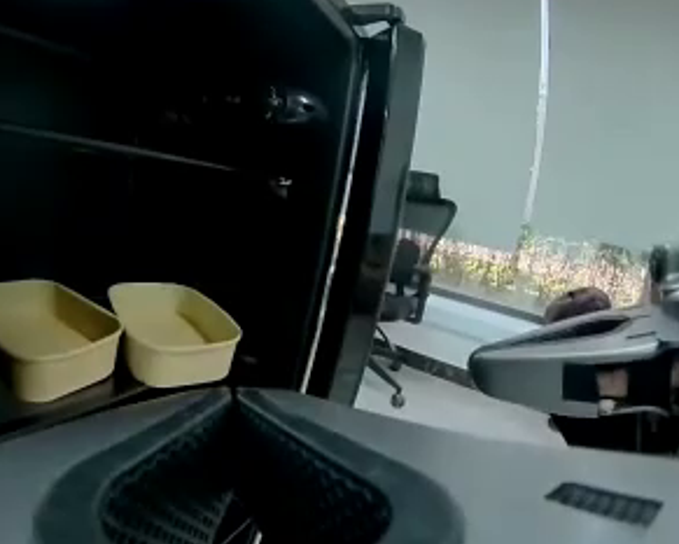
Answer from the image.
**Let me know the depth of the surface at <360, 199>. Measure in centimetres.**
32.1 cm.

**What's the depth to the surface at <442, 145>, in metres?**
1.975 m.

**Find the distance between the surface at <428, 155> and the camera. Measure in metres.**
2.006 m.

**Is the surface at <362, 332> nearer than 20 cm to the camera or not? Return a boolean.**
False

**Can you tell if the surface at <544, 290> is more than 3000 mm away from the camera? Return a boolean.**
False

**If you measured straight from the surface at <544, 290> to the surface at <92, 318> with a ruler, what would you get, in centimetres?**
214.1 cm.

